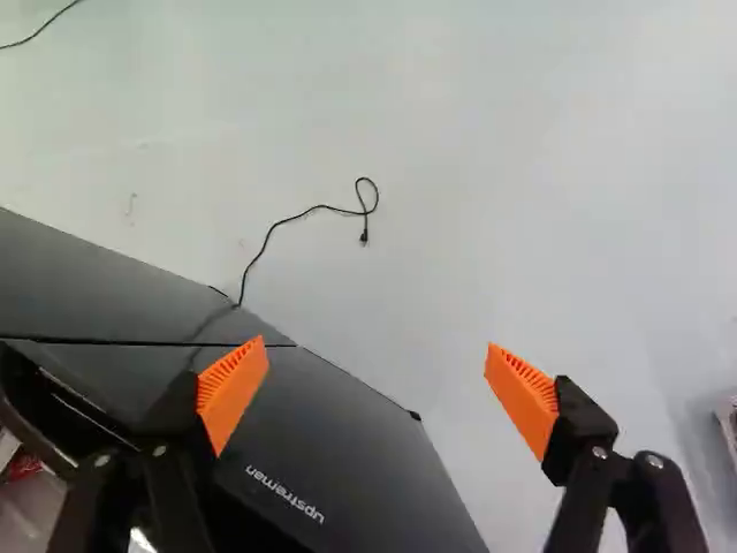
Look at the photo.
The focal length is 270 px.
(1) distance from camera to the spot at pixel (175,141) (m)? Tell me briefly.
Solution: Approximately 1.178 metres.
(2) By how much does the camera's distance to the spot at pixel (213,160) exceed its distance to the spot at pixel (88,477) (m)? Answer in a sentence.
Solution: Depth difference is 1.064 metres.
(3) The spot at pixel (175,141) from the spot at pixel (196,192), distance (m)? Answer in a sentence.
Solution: It's about 0.282 metres.
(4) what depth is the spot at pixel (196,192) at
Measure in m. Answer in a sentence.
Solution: It's roughly 1.128 metres from the lens.
